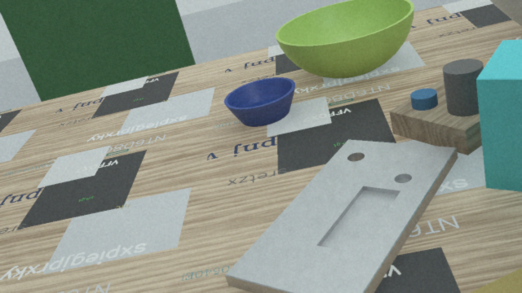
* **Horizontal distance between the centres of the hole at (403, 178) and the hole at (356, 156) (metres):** 0.05
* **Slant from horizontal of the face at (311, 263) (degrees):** 0
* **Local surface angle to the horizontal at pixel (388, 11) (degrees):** 69
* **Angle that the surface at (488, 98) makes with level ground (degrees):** 90
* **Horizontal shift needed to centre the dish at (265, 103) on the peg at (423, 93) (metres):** 0.16
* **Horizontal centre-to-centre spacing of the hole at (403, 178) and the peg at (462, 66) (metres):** 0.08
